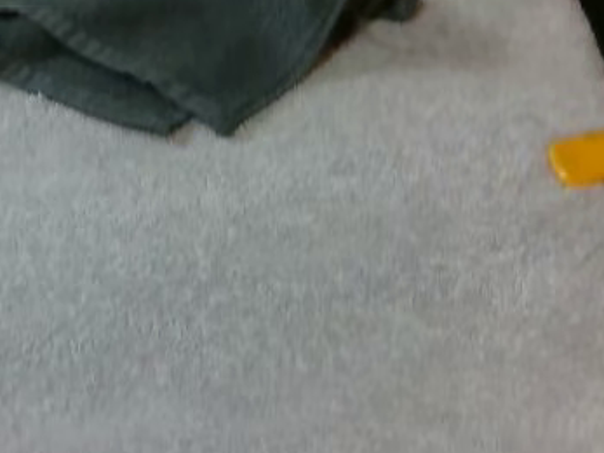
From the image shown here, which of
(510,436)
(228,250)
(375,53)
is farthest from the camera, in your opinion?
(375,53)

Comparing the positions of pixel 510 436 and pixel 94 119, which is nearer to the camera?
pixel 510 436

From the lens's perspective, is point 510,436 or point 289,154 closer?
point 510,436

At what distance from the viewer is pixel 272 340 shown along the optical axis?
1.379ft

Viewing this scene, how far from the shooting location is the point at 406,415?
390 mm

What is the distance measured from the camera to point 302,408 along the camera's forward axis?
396mm

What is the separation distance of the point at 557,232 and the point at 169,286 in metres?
0.16

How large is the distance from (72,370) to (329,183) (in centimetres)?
14.5

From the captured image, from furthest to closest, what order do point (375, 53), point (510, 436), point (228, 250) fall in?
point (375, 53)
point (228, 250)
point (510, 436)

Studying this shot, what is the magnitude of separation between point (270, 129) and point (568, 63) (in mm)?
147

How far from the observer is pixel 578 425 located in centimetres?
38.1

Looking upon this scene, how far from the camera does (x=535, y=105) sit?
20.09 inches

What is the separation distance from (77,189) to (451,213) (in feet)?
0.57

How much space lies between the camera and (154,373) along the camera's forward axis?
0.41 meters

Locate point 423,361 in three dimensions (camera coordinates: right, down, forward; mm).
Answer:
(47, 52, 407)

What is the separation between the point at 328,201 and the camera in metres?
0.47

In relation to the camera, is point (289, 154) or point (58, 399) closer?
point (58, 399)

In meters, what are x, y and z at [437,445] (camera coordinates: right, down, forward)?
(0.049, 0.078, 0.380)

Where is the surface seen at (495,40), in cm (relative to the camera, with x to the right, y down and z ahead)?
(9.6, -9.2, 54.6)

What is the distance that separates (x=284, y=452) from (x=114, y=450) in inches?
2.54

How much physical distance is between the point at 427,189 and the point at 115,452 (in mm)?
182

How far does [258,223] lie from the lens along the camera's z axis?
0.47 metres

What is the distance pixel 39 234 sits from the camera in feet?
1.56
